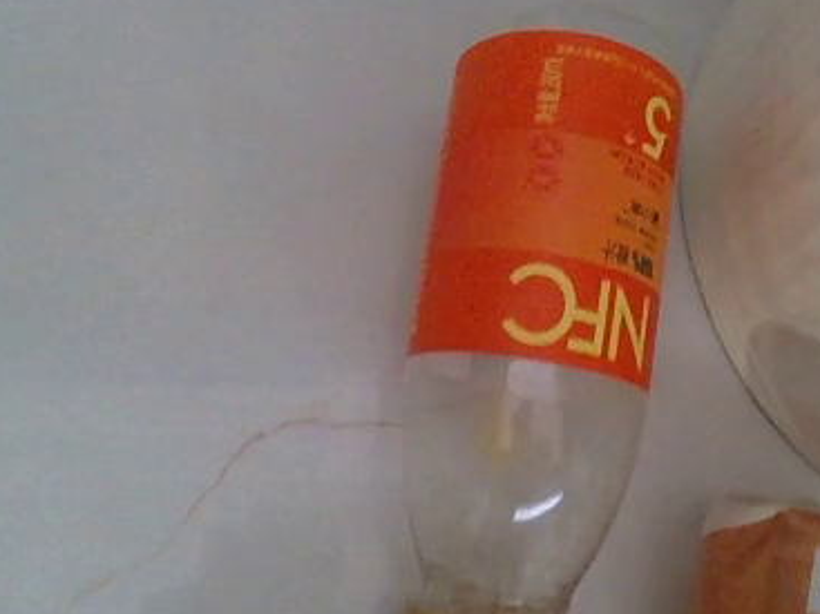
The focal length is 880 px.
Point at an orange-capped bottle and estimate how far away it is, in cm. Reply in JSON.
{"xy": [539, 298], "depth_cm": 18.5}
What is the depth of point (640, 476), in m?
0.244
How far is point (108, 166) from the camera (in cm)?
22.3
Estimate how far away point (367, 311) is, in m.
0.233
